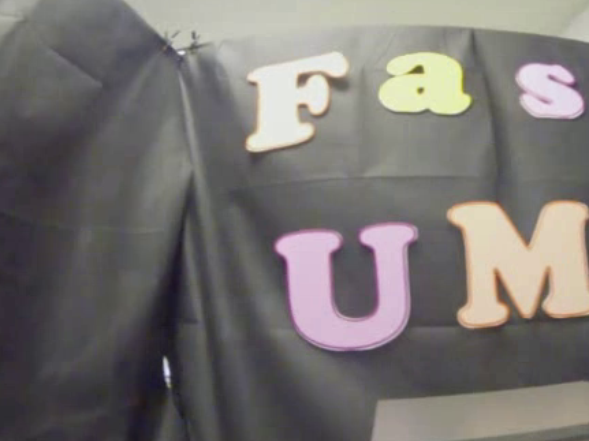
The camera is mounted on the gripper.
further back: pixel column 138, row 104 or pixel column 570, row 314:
Pixel column 138, row 104
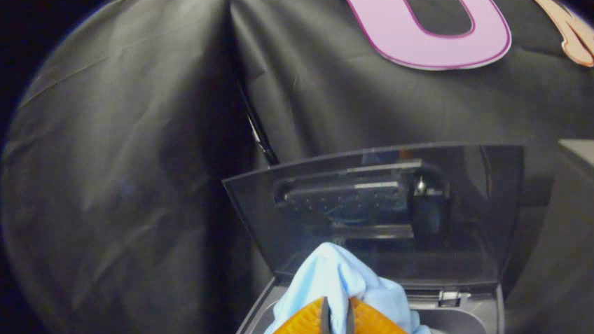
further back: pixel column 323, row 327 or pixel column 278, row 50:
Pixel column 278, row 50
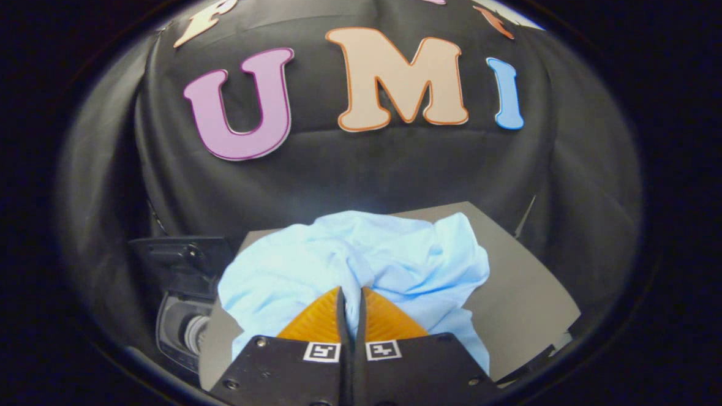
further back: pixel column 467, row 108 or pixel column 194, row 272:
Pixel column 467, row 108
